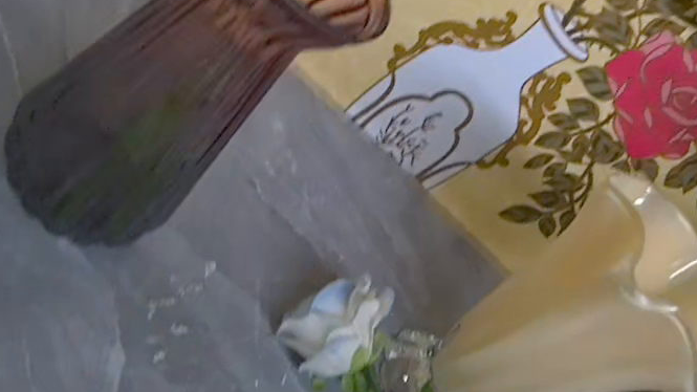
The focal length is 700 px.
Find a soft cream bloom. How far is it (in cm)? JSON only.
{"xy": [330, 329], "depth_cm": 45.2}
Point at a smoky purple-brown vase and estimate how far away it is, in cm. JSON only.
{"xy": [114, 137], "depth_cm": 35.3}
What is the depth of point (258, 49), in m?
0.323
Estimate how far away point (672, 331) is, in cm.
39.2
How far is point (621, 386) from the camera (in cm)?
42.9
